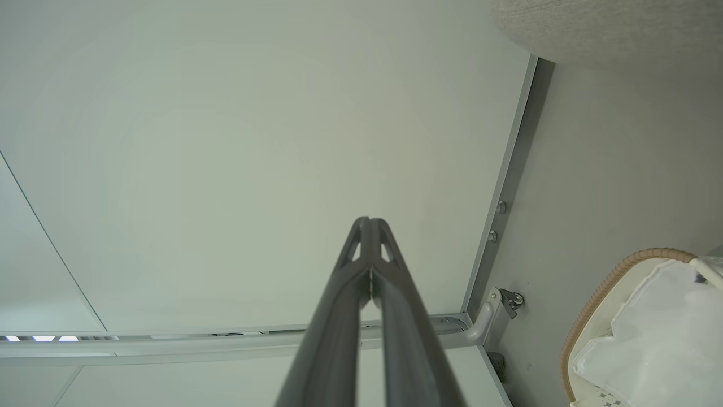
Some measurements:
nearest pick (the spot at column 71, row 215, the basket near column 610, row 282) ... The basket near column 610, row 282.
excess range of the spot at column 308, row 308 relative to the spot at column 535, row 363 ... 185 millimeters.
the spot at column 58, row 65 depth value ... 499 millimeters.
the spot at column 176, row 362 z-depth ... 720 millimeters.
deeper of the spot at column 595, row 268 and the spot at column 504, row 26 ... The spot at column 595, row 268.
